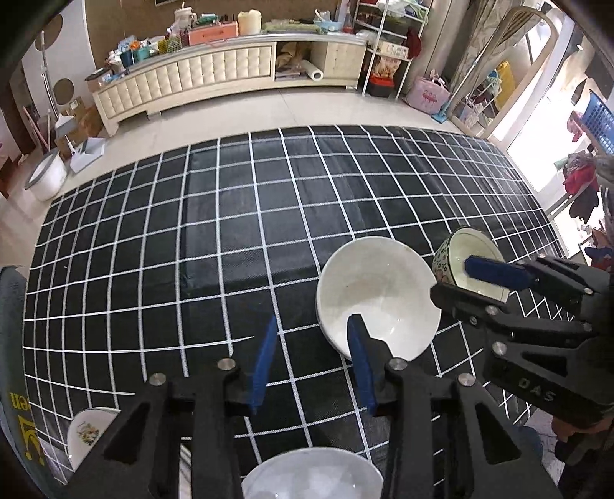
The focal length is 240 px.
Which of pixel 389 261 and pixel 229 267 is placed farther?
pixel 229 267

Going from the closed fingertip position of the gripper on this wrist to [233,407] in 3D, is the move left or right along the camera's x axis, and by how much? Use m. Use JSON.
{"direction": "left", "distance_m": 0.026}

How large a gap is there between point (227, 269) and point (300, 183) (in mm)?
141

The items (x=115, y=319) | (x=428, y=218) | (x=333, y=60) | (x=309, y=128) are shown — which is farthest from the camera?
(x=333, y=60)

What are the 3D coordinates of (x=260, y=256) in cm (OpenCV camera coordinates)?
(-5.1, -0.1, 23.8)

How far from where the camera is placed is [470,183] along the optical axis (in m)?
0.345

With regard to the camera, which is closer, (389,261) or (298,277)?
(389,261)

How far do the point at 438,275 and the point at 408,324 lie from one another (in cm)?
6.2

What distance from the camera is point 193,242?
0.774ft

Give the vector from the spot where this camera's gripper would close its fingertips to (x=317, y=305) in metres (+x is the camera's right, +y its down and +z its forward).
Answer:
(0.005, -0.001, 0.034)

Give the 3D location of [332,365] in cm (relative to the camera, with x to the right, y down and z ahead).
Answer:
(2.0, 9.8, 19.8)

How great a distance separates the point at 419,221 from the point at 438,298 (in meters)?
0.182

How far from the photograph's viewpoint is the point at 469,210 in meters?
0.311

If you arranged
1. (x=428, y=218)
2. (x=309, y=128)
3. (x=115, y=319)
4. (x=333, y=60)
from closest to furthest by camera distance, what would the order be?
(x=115, y=319)
(x=428, y=218)
(x=309, y=128)
(x=333, y=60)

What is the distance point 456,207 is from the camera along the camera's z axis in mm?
308

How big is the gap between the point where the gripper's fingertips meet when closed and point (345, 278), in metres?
0.087

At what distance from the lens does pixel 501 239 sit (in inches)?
11.65

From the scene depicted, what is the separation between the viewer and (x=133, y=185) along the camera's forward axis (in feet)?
0.865

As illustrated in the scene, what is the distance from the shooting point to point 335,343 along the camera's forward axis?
156 mm

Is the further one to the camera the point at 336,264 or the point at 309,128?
the point at 309,128

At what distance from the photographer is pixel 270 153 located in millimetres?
309

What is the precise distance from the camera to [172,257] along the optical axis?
0.225 m

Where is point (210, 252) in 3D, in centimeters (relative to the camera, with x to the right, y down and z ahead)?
(-10.6, -0.6, 23.3)

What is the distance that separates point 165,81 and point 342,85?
1.116 metres

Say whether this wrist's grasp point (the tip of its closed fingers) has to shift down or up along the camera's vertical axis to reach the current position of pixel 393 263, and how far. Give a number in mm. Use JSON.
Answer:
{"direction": "up", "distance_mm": 30}

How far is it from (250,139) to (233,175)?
81 mm

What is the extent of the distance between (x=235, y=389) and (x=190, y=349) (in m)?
0.153
